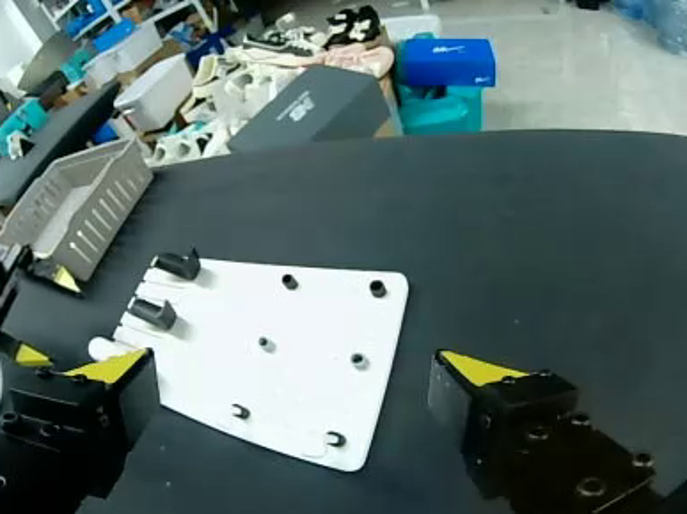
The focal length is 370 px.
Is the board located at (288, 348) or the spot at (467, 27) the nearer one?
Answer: Should be the board located at (288, 348).
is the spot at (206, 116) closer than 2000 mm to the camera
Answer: yep
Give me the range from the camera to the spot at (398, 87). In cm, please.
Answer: Around 121.2 cm.
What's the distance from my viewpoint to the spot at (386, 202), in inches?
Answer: Somewhere near 14.3 in.
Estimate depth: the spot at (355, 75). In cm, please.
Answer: I'd say 78.3 cm.
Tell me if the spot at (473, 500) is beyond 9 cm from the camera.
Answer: yep
